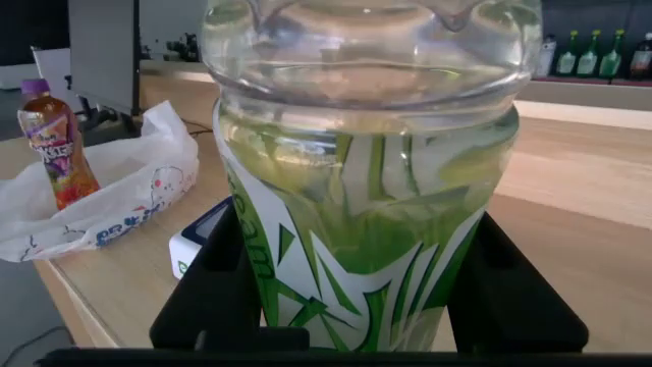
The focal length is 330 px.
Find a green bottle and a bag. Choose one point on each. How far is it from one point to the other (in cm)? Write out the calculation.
Green bottle: pixel (587, 64), depth ≈ 143.6 cm
Bag: pixel (159, 171), depth ≈ 51.3 cm
Difference in the image plane ≈ 149.5 cm
Depth difference = 143.6 - 51.3 = 92.3 cm
Total distance = √(difference in the image plane² + depth difference²) = √(149.5² + 92.3²) = 175.7 cm
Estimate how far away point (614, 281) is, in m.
0.343
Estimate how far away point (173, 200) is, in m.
0.531
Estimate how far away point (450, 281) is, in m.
0.083
